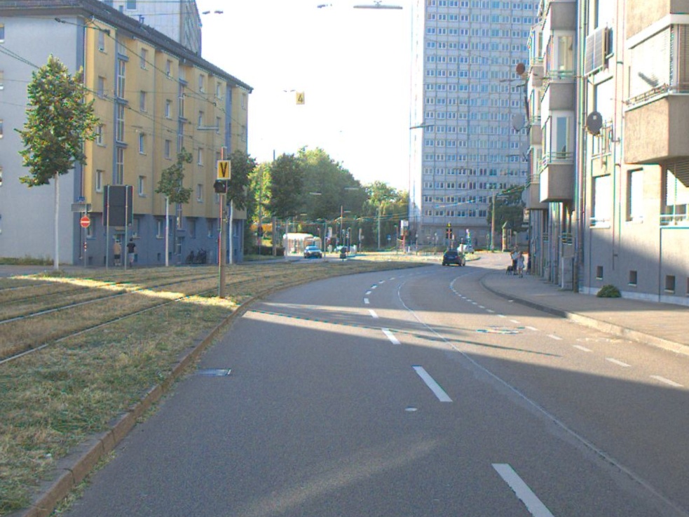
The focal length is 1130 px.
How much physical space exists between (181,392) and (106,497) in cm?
441

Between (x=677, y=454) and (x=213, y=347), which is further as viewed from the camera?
(x=213, y=347)

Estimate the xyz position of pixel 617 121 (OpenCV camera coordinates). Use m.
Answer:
(7.70, -3.69, 31.95)

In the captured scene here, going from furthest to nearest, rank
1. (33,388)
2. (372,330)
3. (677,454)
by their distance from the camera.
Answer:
(372,330), (33,388), (677,454)

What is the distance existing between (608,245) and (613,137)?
9.85 ft

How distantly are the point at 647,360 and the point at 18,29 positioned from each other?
60.6 m

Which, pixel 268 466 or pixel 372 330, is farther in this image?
pixel 372 330

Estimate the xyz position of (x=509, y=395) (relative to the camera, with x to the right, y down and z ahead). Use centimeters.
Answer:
(162, 127, 1109)

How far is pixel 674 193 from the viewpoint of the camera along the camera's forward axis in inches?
1071

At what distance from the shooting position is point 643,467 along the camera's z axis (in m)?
7.64

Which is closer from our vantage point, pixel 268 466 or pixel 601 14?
pixel 268 466

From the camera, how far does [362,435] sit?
8.81 metres

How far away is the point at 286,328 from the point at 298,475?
11.5m

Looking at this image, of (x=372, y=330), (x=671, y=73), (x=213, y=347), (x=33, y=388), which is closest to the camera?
(x=33, y=388)

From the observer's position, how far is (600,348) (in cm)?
1641

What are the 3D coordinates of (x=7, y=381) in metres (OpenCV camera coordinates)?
(-3.28, 1.14, 11.00)

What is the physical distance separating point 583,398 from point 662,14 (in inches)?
634

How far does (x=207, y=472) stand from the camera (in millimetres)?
7446

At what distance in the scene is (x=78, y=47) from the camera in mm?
68463

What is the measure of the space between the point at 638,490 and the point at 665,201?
21965 mm

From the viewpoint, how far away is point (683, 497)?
679 centimetres

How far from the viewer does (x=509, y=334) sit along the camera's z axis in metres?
18.3

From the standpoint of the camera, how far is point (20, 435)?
25.3 feet
